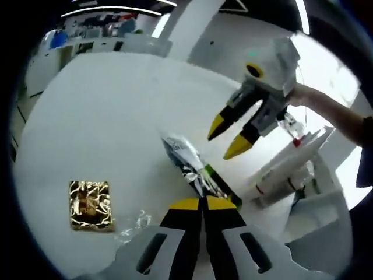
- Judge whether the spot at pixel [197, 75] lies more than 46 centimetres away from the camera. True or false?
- True.
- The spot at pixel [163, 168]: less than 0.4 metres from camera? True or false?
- True.
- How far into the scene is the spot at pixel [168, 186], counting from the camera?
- Maybe 15.8 centimetres.
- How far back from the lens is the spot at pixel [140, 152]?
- 17.4 centimetres from the camera.
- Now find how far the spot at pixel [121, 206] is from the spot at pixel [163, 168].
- 8.2 centimetres
